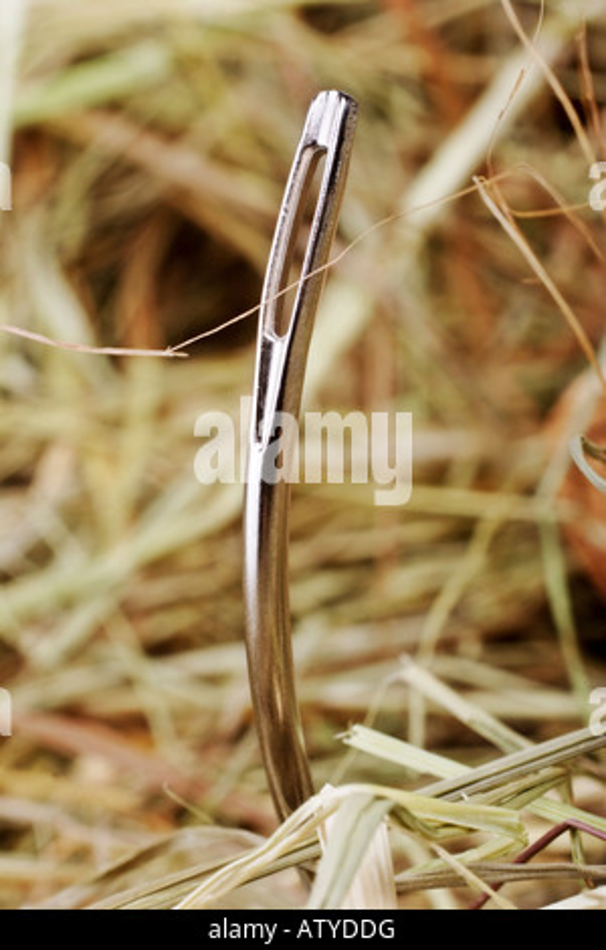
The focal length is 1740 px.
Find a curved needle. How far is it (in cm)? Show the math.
Position in the image: (263, 443)
Edge pixels: (281, 813), (318, 98)
Apparent span = √((318 − 281)² + (813 − 98)²) = 716 px
Actual span ≈ 3.3 cm
Depth = focal length × actual span ÷ apparent span = 1740 × 3.3 ÷ 716 = 8.0 cm
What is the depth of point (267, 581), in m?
0.081
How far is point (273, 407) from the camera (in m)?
0.080
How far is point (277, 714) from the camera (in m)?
0.082
